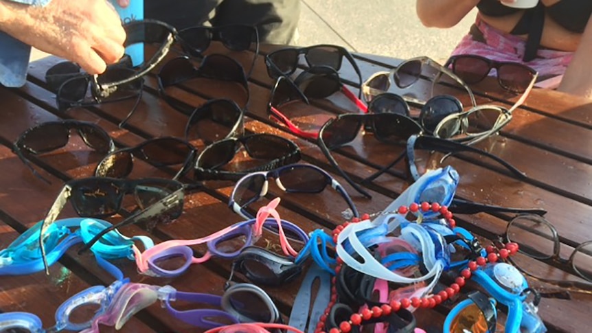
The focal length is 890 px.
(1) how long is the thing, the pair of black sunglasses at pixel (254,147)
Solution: 5.1 inches.
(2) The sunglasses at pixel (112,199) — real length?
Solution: 6.1 inches.
